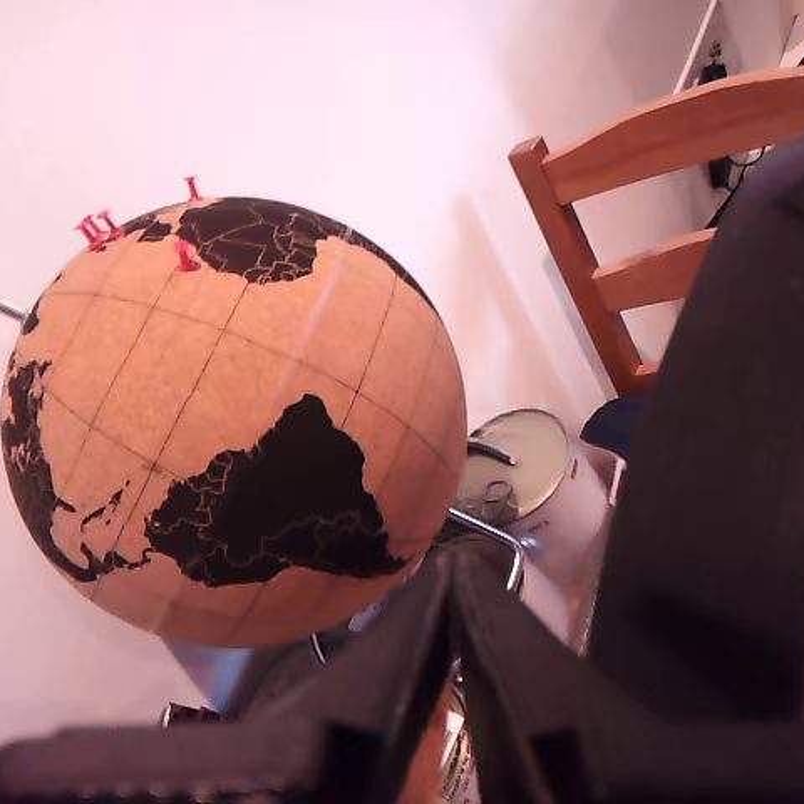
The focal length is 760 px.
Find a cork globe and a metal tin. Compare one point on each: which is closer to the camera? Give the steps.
Cork globe: at (231, 419), depth ≈ 30.8 cm
Metal tin: at (525, 468), depth ≈ 51.8 cm
Comparison: 30.8 < 51.8
Closer: cork globe
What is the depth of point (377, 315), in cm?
34.9
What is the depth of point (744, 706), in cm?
11.4
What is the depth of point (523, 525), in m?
0.494
